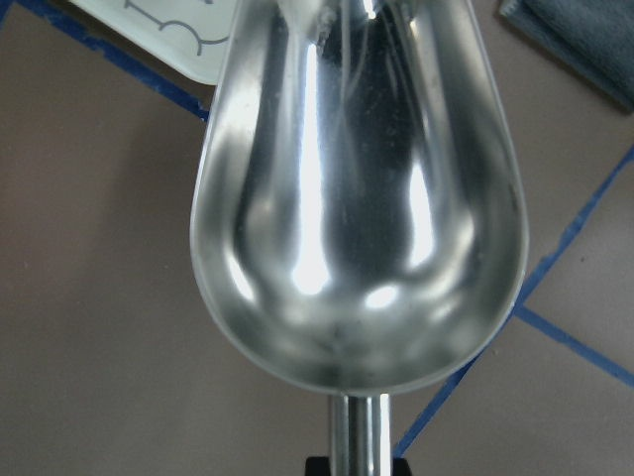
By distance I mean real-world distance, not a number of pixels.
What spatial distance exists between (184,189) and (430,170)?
207 millimetres

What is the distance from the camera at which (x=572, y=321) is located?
352mm

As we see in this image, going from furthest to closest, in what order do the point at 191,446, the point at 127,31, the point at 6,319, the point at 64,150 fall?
the point at 191,446 → the point at 6,319 → the point at 64,150 → the point at 127,31

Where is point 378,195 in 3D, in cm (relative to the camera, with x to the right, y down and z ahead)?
(1.9, -1.3, 14.2)

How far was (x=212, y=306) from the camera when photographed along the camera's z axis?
5.44 inches

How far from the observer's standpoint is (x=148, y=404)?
350mm

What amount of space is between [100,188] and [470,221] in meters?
0.254

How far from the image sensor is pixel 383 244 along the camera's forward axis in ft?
0.457

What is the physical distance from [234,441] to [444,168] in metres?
0.305

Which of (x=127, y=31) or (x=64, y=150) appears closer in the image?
(x=127, y=31)

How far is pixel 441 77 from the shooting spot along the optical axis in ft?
0.531

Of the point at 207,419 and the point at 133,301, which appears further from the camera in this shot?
the point at 207,419

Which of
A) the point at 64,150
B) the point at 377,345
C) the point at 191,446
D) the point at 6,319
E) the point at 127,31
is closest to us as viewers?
the point at 377,345

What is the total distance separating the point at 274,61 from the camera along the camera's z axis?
146 mm

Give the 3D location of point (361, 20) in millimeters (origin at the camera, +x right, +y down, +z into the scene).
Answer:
(13, -68, 144)

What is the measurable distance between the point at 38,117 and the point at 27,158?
0.028 metres

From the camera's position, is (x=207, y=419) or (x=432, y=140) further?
(x=207, y=419)

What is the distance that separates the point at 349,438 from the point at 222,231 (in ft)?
0.230

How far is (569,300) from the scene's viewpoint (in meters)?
0.348

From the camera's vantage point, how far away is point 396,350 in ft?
0.424

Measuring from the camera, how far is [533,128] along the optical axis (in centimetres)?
31.2

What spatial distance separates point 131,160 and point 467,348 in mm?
249

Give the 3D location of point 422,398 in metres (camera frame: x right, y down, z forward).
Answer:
(0.082, 0.128, 0.362)
